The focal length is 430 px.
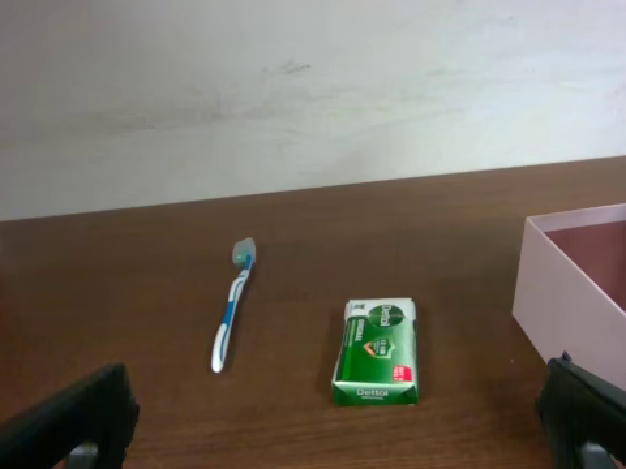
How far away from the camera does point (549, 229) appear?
29.5cm

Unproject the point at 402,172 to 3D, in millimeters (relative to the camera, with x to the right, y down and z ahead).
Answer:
(131, -91, 613)

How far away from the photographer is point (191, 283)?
0.451 metres

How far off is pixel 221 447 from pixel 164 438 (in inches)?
1.63

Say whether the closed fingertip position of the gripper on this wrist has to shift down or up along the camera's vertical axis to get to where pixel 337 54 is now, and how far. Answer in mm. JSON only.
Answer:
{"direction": "up", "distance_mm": 264}

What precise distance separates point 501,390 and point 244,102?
1.517 ft

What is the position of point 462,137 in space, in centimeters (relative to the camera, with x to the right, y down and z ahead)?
(21.0, -13.7, 58.3)

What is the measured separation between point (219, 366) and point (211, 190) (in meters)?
0.358

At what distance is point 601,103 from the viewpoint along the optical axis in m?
0.551

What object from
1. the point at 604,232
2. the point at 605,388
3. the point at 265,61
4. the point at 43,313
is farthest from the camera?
the point at 265,61

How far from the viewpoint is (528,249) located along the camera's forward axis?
29.9 centimetres

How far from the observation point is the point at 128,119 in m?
0.590

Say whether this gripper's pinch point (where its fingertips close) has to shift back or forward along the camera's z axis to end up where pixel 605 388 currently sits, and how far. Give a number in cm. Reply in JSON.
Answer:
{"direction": "back", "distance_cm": 2.2}

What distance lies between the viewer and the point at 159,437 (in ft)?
0.952

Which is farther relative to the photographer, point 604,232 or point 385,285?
point 385,285

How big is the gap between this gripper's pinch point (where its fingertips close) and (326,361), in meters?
0.242

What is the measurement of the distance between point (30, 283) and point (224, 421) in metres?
0.338

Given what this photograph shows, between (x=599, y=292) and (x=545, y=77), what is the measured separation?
1.396 feet

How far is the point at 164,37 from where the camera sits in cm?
53.8

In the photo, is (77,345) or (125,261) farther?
(125,261)

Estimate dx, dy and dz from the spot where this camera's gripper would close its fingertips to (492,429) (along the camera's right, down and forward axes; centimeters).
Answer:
(10.7, 8.9, 16.2)

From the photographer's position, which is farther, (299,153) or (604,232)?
(299,153)

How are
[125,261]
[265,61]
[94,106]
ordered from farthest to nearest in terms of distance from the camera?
1. [94,106]
2. [265,61]
3. [125,261]

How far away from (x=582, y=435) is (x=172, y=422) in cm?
28.3

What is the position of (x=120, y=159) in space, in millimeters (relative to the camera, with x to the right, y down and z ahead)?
(-272, -107, 619)

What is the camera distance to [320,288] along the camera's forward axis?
16.24 inches

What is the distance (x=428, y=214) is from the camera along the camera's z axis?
0.513 m
